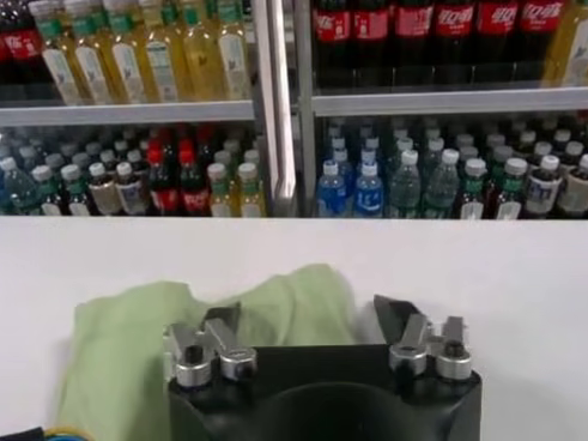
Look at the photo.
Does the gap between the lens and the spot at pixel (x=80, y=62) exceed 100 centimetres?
no
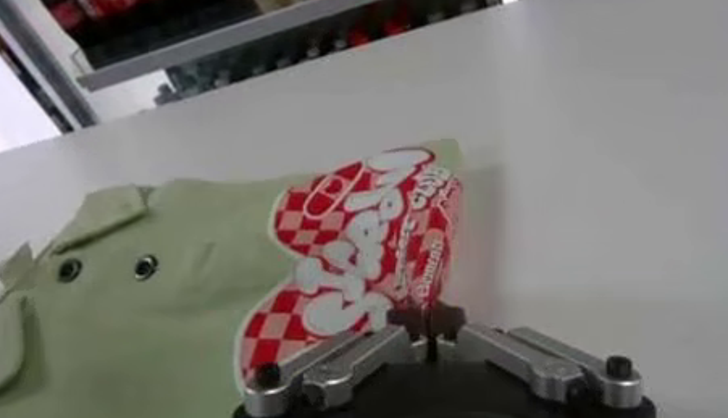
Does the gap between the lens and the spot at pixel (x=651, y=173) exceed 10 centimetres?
yes
